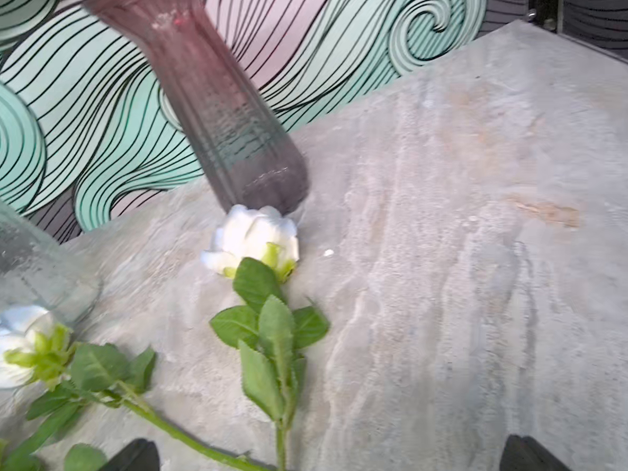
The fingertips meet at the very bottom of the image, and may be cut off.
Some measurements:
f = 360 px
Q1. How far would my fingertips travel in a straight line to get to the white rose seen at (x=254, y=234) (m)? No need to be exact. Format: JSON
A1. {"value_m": 0.21}

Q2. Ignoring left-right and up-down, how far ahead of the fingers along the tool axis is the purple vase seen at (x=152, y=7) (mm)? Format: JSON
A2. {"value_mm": 236}

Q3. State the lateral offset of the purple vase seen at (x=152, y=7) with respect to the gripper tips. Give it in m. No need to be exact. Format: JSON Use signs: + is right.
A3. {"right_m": -0.13}

